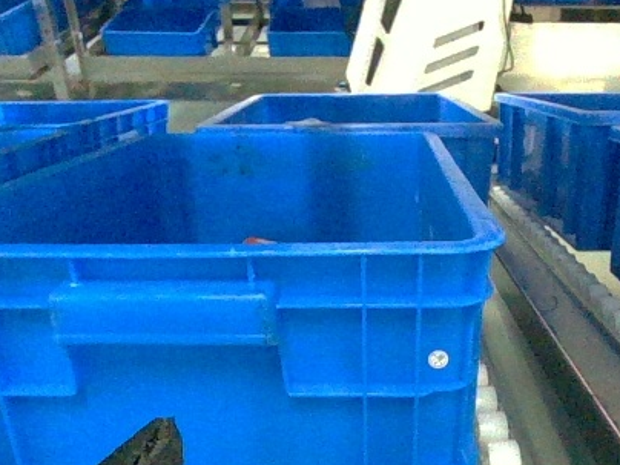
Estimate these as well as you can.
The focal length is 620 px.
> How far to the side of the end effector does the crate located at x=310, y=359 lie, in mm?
It comes to 41 millimetres left.
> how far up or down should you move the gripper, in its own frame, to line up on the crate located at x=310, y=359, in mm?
You'd move 108 millimetres down.
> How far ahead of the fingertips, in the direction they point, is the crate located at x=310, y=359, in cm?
17.2 centimetres more.
